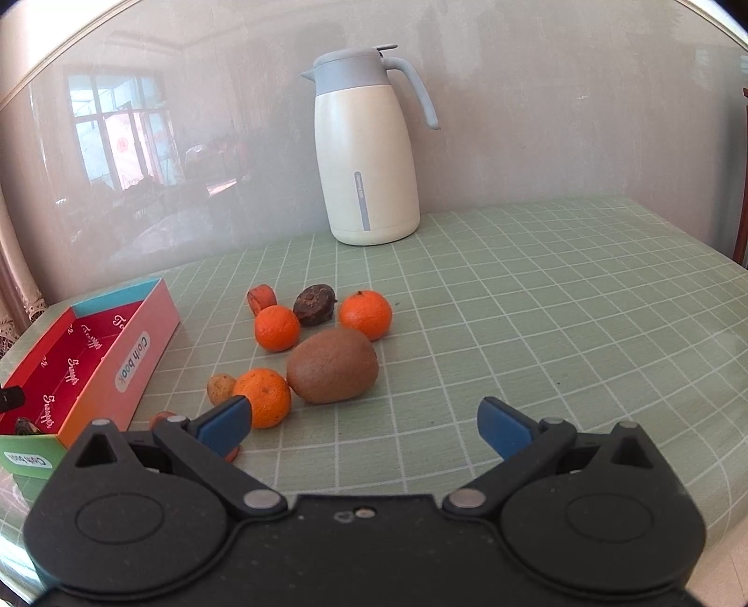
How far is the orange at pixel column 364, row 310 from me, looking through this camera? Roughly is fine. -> Approximately 26 cm.
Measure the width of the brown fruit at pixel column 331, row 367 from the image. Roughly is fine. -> Approximately 6 cm.
